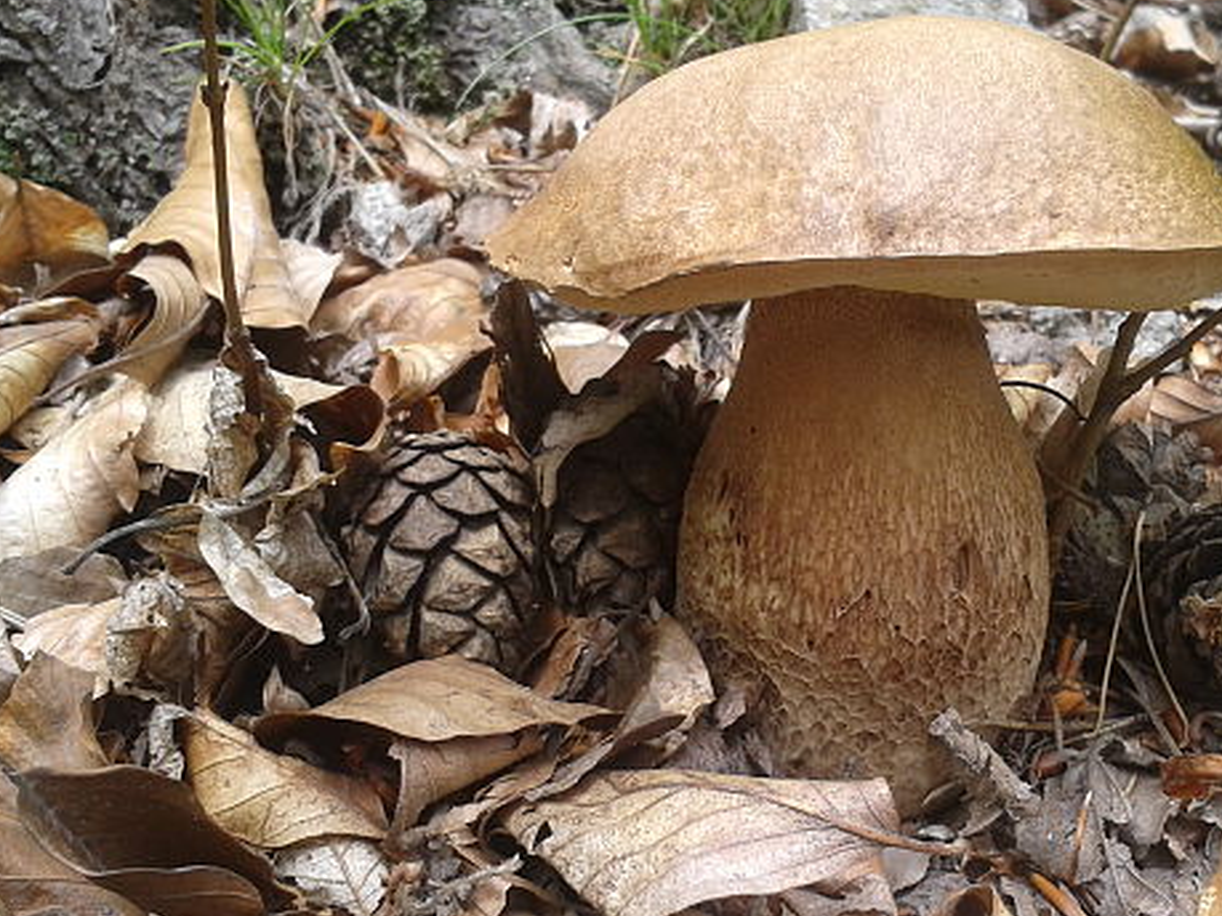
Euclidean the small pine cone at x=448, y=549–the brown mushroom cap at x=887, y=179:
4in
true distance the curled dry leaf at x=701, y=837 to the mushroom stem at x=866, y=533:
3in
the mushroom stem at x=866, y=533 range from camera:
12in
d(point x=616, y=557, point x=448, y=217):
6in
